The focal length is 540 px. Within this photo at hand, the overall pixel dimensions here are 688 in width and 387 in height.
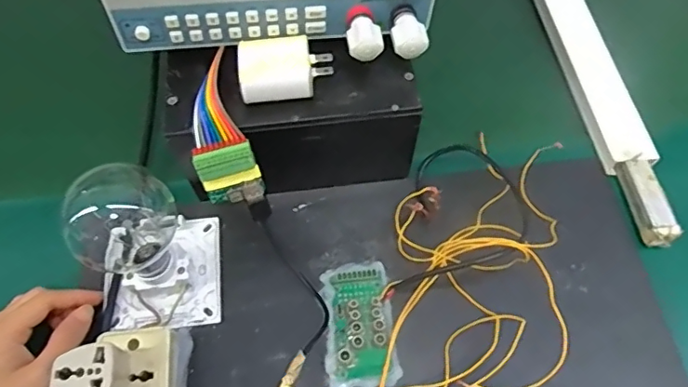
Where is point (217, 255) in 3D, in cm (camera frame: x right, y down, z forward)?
(-10.2, 4.9, 43.5)

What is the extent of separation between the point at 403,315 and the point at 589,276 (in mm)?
155

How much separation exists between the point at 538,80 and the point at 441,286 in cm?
23.0

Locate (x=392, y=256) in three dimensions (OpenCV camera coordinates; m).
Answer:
(0.039, 0.051, 0.438)

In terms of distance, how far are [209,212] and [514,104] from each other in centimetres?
29.0

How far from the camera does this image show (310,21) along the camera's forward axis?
1.216 feet

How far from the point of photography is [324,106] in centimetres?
38.1

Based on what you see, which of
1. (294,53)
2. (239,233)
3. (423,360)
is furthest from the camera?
(239,233)

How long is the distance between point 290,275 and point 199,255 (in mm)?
76

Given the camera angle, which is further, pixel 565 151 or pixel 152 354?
pixel 565 151

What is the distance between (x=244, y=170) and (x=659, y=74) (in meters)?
0.620

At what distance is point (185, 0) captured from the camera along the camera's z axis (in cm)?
34.7

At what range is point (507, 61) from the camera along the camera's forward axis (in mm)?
518

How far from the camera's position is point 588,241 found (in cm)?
44.3

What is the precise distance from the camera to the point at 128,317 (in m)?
0.410

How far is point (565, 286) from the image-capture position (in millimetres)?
423

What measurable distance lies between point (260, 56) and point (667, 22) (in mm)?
607

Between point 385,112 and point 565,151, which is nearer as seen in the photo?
point 385,112

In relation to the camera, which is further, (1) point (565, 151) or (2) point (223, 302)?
(1) point (565, 151)

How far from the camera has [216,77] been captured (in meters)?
0.377

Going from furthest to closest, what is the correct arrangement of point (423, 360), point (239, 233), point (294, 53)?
point (239, 233) > point (423, 360) > point (294, 53)

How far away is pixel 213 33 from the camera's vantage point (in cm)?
36.7

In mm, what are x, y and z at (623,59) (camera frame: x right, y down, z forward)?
(380, -183, 740)
